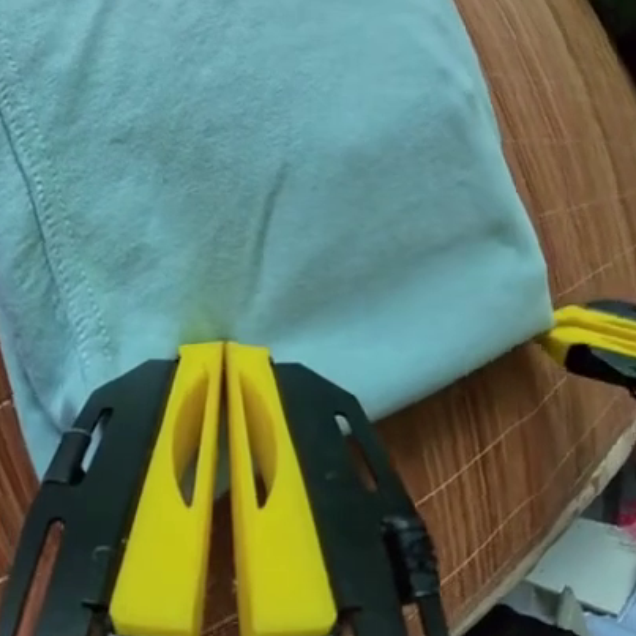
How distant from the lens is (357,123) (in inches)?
6.72

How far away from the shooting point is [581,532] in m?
1.327

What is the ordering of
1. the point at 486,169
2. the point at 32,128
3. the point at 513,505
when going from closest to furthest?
the point at 32,128
the point at 486,169
the point at 513,505

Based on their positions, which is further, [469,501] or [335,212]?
[469,501]

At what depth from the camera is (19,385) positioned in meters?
0.118

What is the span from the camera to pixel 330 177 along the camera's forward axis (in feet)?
0.539

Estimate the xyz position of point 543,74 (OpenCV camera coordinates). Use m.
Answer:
(0.250, -0.256, 0.417)

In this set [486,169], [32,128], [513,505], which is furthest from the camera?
[513,505]

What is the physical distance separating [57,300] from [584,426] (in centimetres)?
43.2

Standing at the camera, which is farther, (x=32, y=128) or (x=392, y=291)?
(x=392, y=291)

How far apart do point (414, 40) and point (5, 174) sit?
186mm

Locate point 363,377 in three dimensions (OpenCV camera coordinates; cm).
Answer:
(1.8, 2.3, 17.5)

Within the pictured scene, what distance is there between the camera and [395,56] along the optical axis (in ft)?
0.604

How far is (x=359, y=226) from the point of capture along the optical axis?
0.173 meters

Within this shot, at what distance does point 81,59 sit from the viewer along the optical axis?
0.112 meters

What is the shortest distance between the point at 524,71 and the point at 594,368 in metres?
0.301

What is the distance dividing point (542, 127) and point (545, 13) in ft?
0.760

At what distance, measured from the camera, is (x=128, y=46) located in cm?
12.2

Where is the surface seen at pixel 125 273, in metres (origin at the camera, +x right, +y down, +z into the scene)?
(-0.055, -0.014, 0.122)

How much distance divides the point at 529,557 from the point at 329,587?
0.339m

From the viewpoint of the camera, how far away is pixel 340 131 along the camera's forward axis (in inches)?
6.54

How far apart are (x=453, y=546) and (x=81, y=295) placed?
262 millimetres

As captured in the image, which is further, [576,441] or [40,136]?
[576,441]
